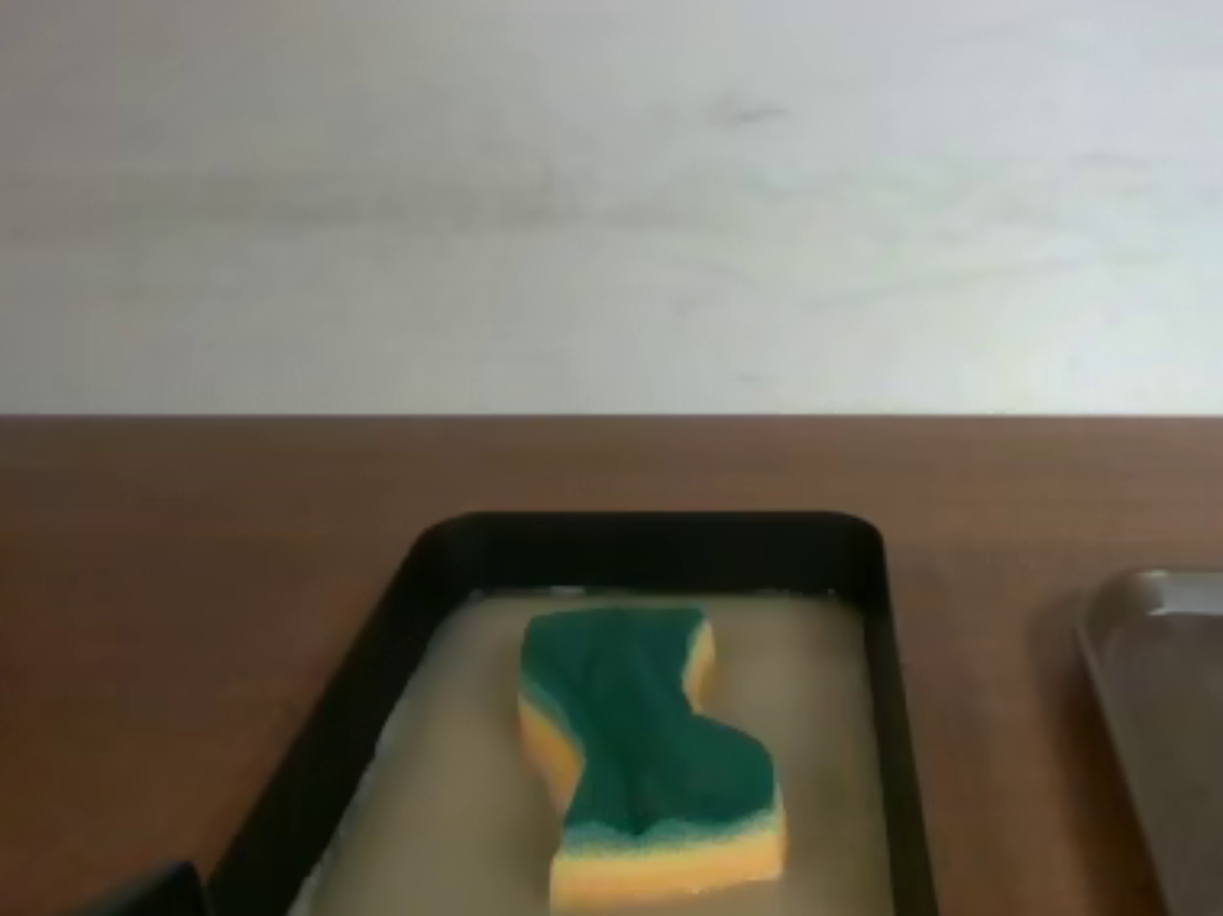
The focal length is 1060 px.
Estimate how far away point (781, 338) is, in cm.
60.5
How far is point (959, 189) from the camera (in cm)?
55.7
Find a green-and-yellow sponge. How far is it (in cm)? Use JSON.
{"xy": [661, 781], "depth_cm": 31.2}
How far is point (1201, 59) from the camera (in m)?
0.52
